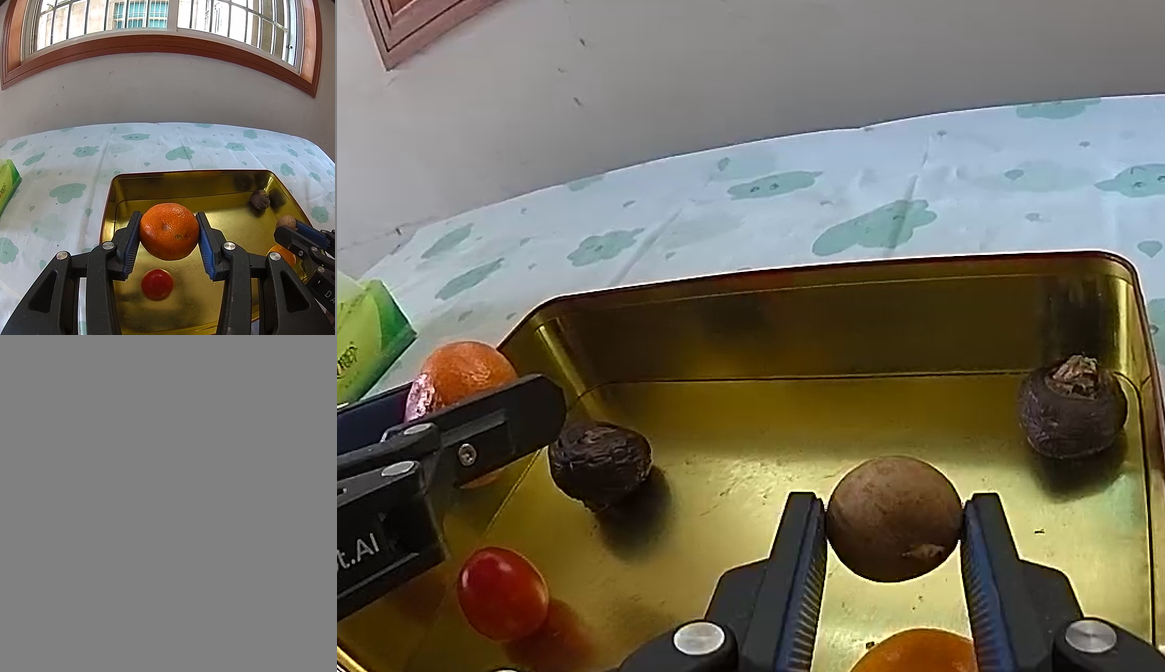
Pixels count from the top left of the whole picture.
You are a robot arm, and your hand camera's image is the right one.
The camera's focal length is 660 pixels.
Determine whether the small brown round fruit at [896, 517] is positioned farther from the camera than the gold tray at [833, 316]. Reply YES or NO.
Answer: NO
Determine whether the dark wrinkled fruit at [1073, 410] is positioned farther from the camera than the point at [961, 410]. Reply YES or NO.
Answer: NO
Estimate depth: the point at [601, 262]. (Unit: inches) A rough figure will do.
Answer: 17 inches
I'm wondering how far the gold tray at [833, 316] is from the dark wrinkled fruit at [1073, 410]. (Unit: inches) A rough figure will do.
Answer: 4 inches
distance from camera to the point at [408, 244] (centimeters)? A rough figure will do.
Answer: 72 centimeters
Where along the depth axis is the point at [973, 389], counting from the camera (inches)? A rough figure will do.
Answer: 9 inches
